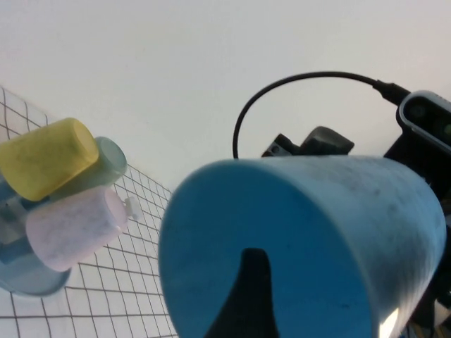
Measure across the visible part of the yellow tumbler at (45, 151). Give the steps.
Real size ≈ 6.4 cm
Edges: (36, 129), (60, 186)
Apparent size = √((60 - 36)² + (186 - 129)²) = 62 px
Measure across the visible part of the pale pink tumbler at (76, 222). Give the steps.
Real size ≈ 6.4 cm
Edges: (64, 198), (91, 253)
Apparent size = √((91 - 64)² + (253 - 198)²) = 61 px
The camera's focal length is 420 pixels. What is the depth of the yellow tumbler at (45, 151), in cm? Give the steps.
Distance from the camera = focal length × real size / apparent size = 420 × 6.4 / 62 = 43.4 cm
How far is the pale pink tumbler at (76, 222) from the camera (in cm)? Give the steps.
Distance from the camera = focal length × real size / apparent size = 420 × 6.4 / 61 = 44.1 cm
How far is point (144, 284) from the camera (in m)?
0.752
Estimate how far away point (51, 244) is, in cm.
42.1
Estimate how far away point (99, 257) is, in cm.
66.2
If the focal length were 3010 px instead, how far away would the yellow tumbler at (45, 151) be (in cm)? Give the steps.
Distance from the camera = focal length × real size / apparent size = 3010 × 6.4 / 62 = 310.7 cm
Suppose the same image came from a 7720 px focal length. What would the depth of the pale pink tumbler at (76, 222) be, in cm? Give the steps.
Distance from the camera = focal length × real size / apparent size = 7720 × 6.4 / 61 = 810.0 cm
